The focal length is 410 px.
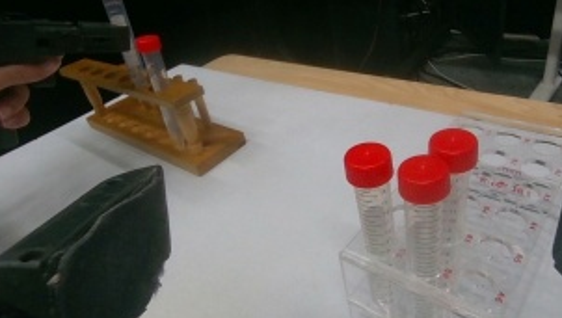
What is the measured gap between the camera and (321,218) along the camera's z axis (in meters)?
0.330

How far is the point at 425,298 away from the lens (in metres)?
0.176

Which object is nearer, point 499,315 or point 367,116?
point 499,315

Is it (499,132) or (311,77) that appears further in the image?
(311,77)

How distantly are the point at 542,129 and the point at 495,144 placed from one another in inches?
1.34

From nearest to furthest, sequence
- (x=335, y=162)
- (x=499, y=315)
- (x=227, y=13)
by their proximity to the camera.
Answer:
(x=499, y=315) → (x=335, y=162) → (x=227, y=13)

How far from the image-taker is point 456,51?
1.964 meters

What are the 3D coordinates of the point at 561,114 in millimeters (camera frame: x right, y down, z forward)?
(299, -48, 403)

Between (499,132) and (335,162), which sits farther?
(335,162)

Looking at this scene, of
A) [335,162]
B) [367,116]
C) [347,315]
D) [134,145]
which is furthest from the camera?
[134,145]

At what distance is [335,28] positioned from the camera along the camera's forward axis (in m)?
1.582

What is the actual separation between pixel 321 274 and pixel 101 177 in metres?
0.285

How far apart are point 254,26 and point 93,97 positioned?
48.89 inches

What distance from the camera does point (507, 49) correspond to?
187.7cm

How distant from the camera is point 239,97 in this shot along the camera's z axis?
55.1 centimetres

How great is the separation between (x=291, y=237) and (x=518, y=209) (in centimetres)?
16.9

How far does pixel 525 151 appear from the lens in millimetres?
239

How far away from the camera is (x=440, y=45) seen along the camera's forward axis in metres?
1.991

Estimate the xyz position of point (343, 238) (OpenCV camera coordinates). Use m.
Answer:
(0.048, 0.061, 0.306)

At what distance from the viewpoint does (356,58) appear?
162.3cm

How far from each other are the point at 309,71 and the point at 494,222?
45.9 centimetres

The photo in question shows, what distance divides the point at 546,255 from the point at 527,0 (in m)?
2.018

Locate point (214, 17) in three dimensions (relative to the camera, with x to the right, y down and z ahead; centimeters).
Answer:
(-24.7, -53.9, 156.8)
